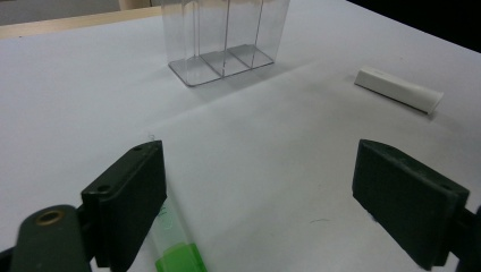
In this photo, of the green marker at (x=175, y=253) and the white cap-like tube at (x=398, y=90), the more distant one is the white cap-like tube.
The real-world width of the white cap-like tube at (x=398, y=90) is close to 0.024 meters.
